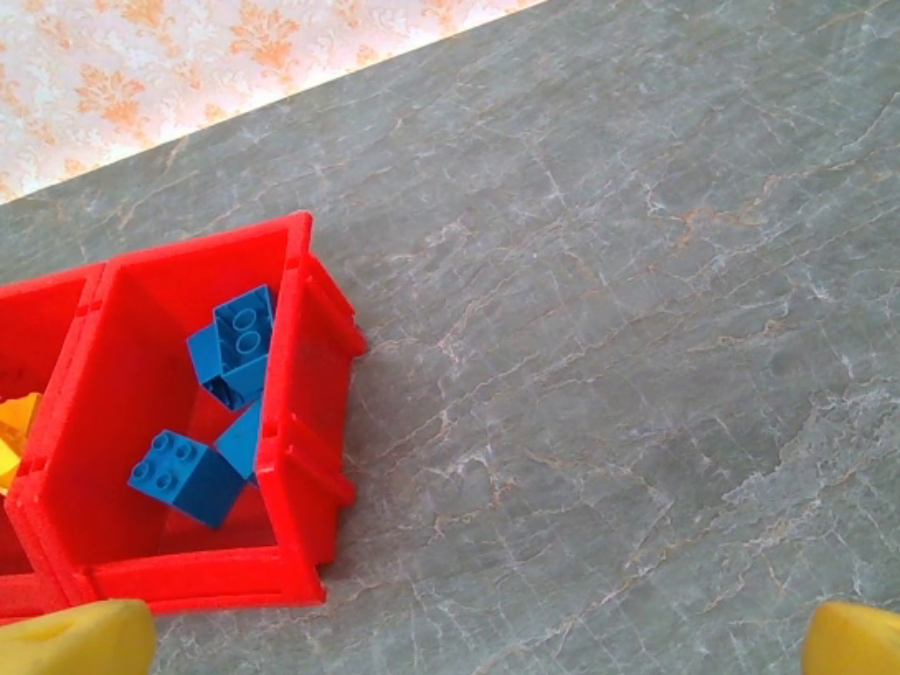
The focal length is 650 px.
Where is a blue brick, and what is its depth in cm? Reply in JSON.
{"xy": [184, 474], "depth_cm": 30.5}
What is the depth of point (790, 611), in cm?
24.7
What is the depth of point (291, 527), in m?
0.254
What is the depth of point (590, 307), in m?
0.343
